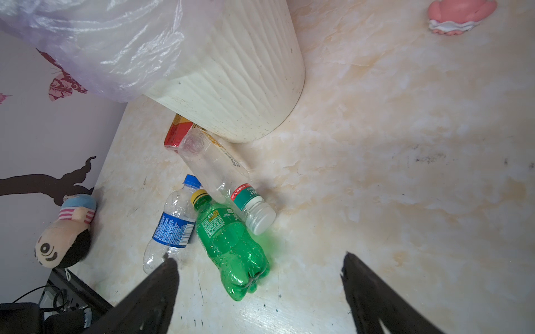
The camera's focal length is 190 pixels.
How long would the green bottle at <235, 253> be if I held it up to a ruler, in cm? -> 16.4 centimeters
